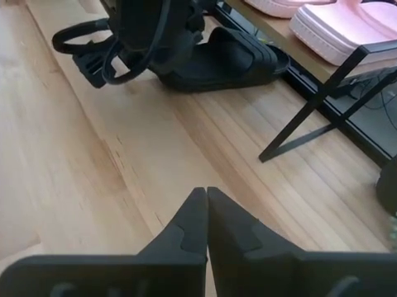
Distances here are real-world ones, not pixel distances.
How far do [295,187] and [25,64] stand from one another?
0.403 meters

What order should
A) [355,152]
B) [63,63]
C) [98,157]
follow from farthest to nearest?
1. [355,152]
2. [63,63]
3. [98,157]

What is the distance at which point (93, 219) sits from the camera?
252 millimetres

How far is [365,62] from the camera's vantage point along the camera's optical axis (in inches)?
9.65

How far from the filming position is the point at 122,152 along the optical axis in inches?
12.31

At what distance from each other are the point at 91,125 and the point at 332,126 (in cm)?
40.1

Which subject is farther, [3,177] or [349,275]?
[3,177]

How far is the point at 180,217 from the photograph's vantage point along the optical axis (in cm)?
7.6

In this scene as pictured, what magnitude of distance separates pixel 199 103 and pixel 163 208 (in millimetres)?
190

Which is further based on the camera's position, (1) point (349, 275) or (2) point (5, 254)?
(2) point (5, 254)

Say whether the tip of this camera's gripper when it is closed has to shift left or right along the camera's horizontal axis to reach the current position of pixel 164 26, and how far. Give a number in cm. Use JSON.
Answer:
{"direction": "left", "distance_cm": 3.2}

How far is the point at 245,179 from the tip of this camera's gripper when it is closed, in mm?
243

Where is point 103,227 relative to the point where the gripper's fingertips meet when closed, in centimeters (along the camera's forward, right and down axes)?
(14.1, -9.5, 5.7)

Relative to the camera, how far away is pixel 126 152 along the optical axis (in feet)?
1.028

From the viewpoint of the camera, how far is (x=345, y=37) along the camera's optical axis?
0.258 m

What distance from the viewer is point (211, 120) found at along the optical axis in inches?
15.63

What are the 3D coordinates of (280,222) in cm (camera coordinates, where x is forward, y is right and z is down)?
(31.8, 9.5, 8.8)

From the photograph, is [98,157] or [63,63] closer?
[98,157]

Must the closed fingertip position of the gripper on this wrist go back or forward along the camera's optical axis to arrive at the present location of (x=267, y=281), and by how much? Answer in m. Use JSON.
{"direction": "back", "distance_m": 0.061}

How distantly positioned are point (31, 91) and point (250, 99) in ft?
1.088

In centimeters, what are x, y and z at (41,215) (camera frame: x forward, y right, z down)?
(23.9, -14.6, 6.2)

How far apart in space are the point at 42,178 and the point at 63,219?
0.051 meters

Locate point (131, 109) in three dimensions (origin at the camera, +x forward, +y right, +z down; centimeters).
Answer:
(36.1, -9.1, -5.3)

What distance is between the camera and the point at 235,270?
0.218 feet

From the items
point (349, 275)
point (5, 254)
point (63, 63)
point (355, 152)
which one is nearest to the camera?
point (349, 275)

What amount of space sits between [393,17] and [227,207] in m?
0.341

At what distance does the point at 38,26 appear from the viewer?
0.416 meters
